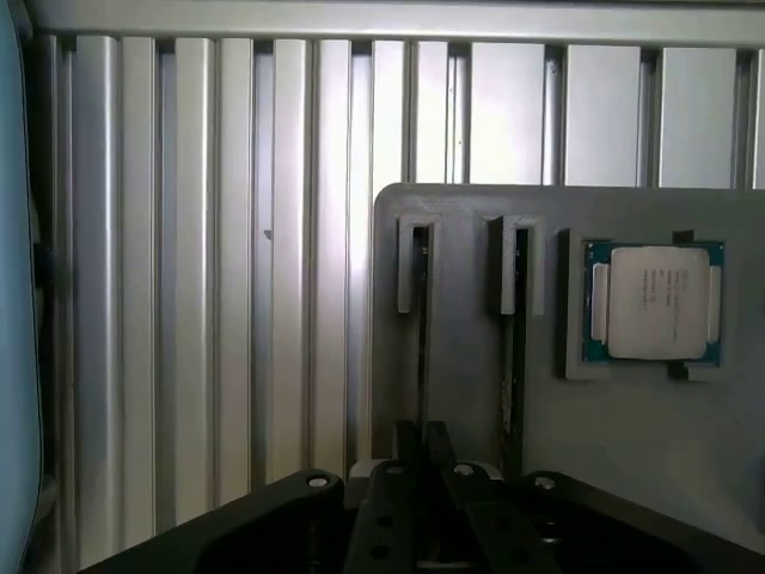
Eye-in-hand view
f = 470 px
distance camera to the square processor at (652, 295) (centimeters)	17.2
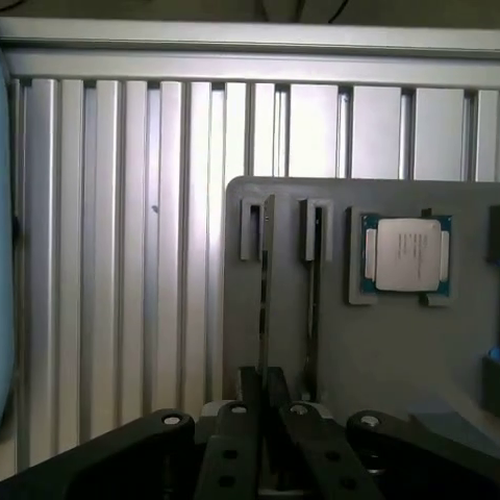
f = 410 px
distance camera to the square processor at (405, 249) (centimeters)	23.5
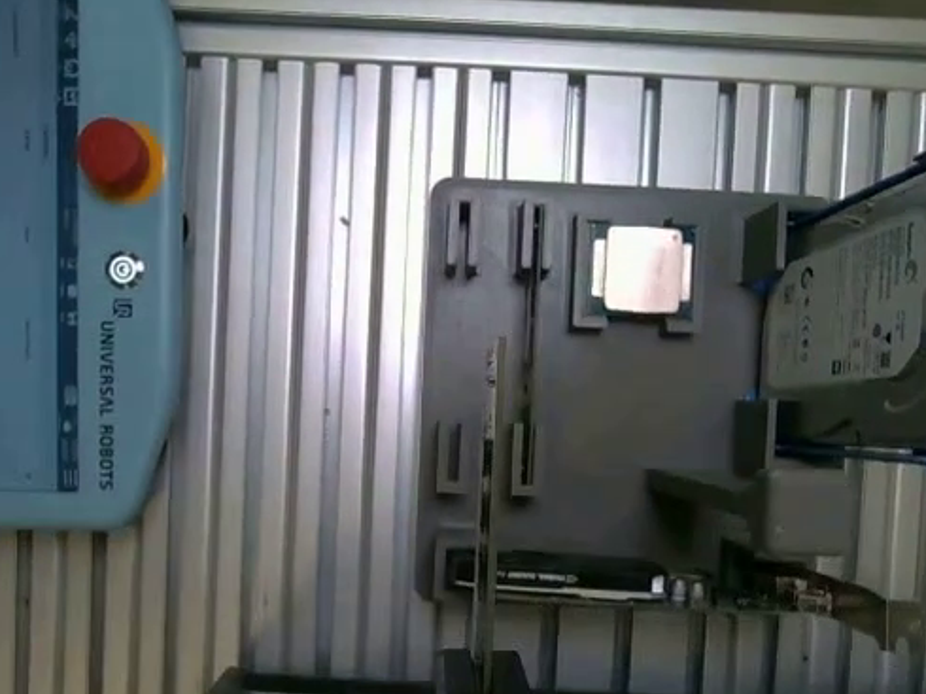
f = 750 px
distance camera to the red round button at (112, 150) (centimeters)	32.2
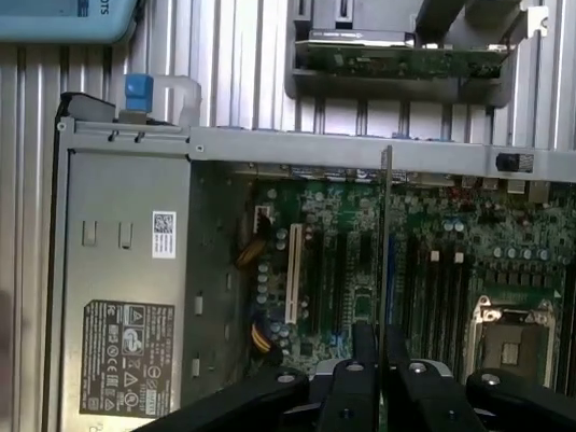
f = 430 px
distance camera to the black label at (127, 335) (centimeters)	23.0
